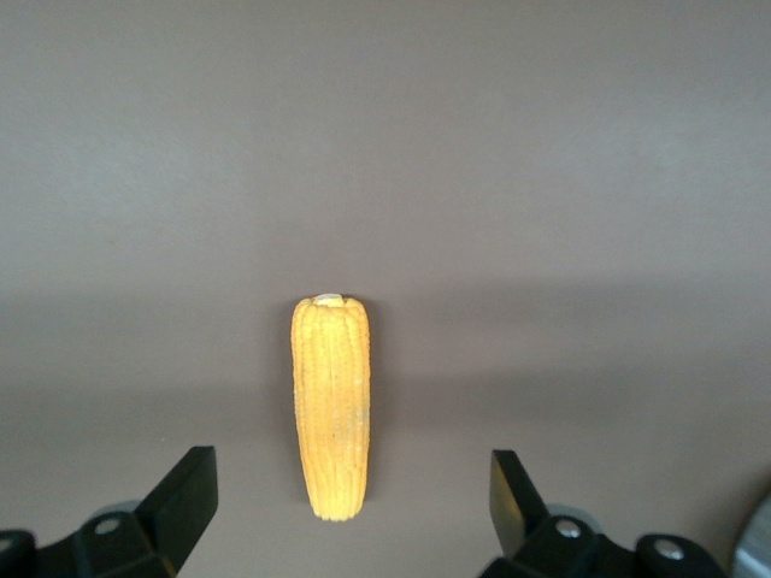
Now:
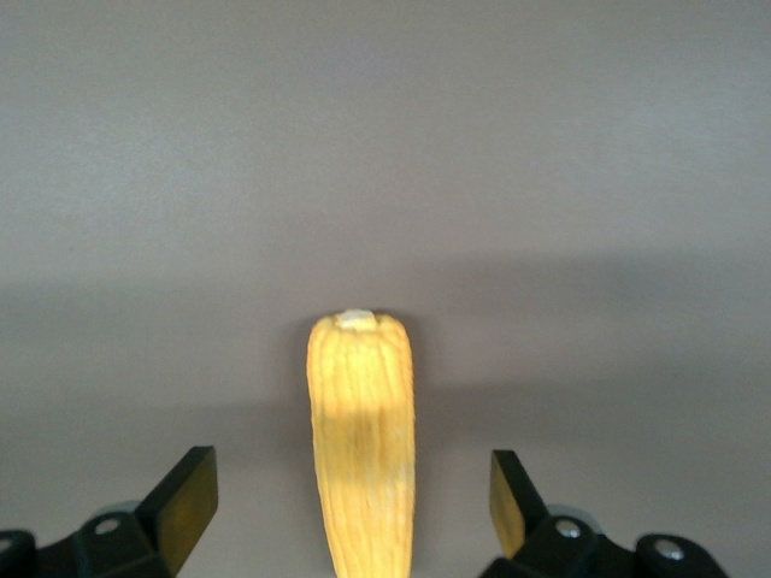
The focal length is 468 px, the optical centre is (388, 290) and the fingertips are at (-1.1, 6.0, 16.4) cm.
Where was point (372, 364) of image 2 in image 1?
[339, 330]
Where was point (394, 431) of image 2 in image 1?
[354, 381]
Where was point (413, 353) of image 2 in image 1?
[370, 325]
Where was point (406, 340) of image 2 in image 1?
[365, 315]
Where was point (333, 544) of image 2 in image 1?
[306, 467]
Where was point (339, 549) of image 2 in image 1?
[311, 471]
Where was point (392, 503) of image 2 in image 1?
[351, 436]
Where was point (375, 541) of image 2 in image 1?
[338, 464]
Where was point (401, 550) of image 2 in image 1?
[358, 472]
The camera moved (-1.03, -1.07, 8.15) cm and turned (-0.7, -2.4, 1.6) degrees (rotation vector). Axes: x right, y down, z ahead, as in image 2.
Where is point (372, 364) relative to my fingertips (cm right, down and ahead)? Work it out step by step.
Same point in image 1: (339, 330)
Lens distortion: small
With the camera's turn undone = (339, 330) rotated by (0.7, 2.4, -1.6) degrees = (360, 325)
Disparity in y = 325 − 364 = -39 px
Pixels from centre = 325 − 290 = 35 px
Depth = (focal length × move down − pixels from centre × move ahead) ÷ disparity = (468 × (-1.07) − 35 × 8.15) ÷ (-39) = (-500.76 − 285.25) ÷ (-39) = -786.01 ÷ (-39) = 20.2 cm
Right of the camera = (x − centre x) × depth ÷ focal length = (372 − 388) × 20.2 ÷ 468 = -0.7 cm
Down from the camera = (y − centre y) × depth ÷ focal length = (364 − 290) × 20.2 ÷ 468 = 3.2 cm
Offset = (right, down, depth) − fingertips = (-0.7, 3.2, 20.2) − (-1.1, 6.0, 16.4) = (0.4, -2.8, 3.8) cm
Would closing now pinch that exact spot? no
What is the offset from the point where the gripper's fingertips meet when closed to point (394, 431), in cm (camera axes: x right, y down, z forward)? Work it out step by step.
Same point in image 1: (354, 381)
Lens distortion: small
With the camera's turn undone = (354, 381) rotated by (0.7, 2.4, -1.6) degrees = (376, 376)
Disparity in y = 376 − 431 = -55 px
Pixels from centre = 376 − 290 = 86 px
Depth = (focal length × move down − pixels from centre × move ahead) ÷ disparity = (468 × (-1.07) − 86 × 8.15) ÷ (-55) = (-500.76 − 700.9) ÷ (-55) = -1201.66 ÷ (-55) = 21.8 cm
Right of the camera = (x − centre x) × depth ÷ focal length = (394 − 388) × 21.8 ÷ 468 = 0.3 cm
Down from the camera = (y − centre y) × depth ÷ focal length = (431 − 290) × 21.8 ÷ 468 = 6.6 cm
Offset = (right, down, depth) − fingertips = (0.3, 6.6, 21.8) − (-1.1, 6.0, 16.4) = (1.4, 0.6, 5.4) cm
Would closing now pinch that exact spot? no
